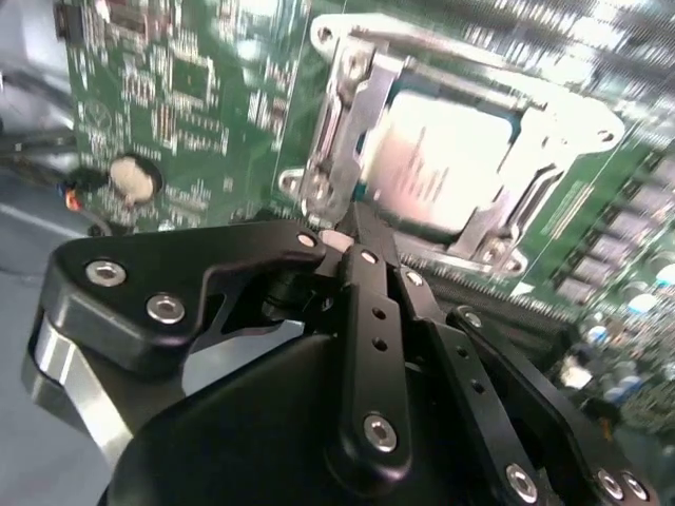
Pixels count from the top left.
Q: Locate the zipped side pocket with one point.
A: no zipped side pocket in this image
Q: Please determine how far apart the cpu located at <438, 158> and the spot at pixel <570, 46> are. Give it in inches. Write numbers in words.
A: two inches
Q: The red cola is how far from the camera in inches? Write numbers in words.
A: no red cola visible
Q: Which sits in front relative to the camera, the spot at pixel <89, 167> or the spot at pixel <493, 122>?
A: the spot at pixel <493, 122>
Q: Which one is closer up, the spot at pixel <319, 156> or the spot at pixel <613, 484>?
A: the spot at pixel <613, 484>
